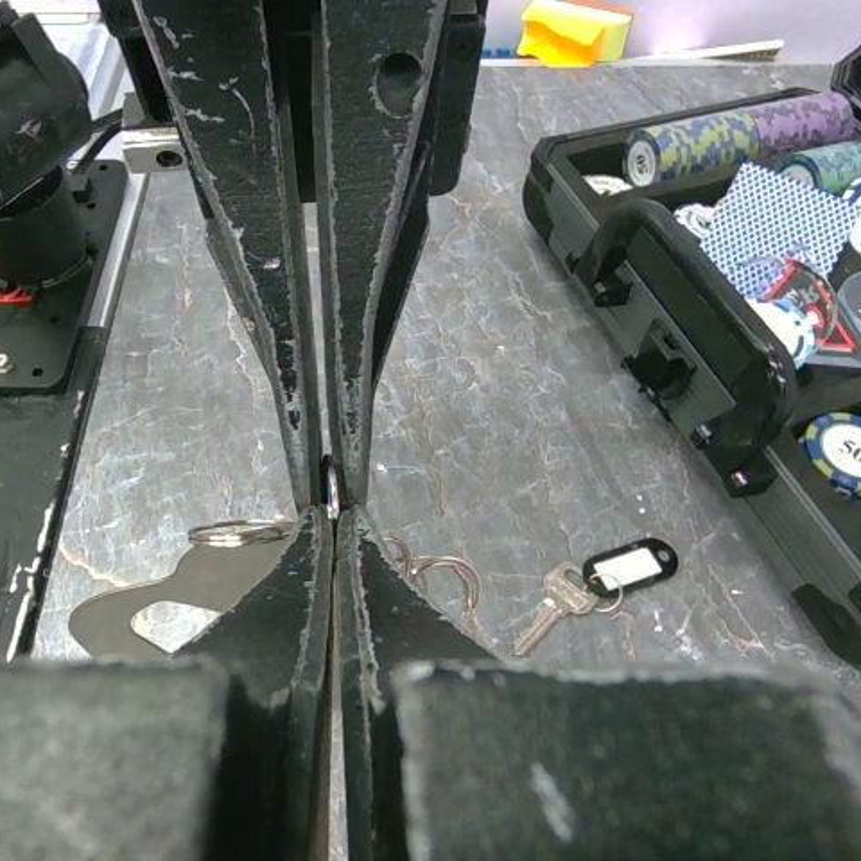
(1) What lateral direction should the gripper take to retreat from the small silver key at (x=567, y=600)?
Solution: left
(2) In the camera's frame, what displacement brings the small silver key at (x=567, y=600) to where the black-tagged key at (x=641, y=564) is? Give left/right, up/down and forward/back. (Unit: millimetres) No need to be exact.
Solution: 37 millimetres to the right, then 15 millimetres up, then 6 millimetres forward
